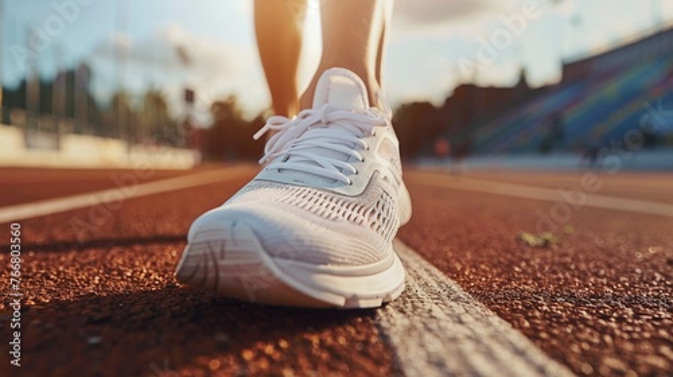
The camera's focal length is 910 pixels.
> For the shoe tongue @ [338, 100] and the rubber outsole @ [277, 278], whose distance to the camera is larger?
the shoe tongue
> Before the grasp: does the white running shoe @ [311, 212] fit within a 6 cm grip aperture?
no
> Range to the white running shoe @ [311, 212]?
47.1 cm
